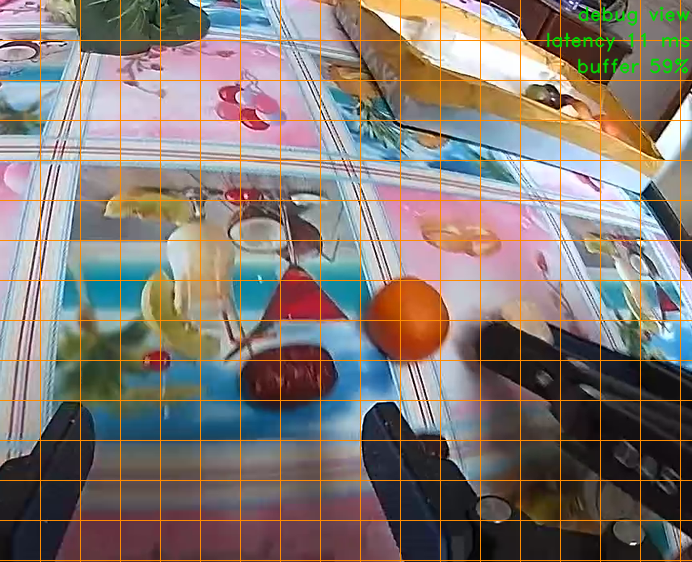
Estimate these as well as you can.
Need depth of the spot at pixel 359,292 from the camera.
About 21.0 cm
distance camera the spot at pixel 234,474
About 14.5 cm
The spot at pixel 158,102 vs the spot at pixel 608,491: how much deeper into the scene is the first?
About 4.7 cm
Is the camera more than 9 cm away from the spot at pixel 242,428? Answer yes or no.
Yes
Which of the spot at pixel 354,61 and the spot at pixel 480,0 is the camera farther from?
The spot at pixel 480,0
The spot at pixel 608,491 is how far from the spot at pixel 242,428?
About 17.3 cm
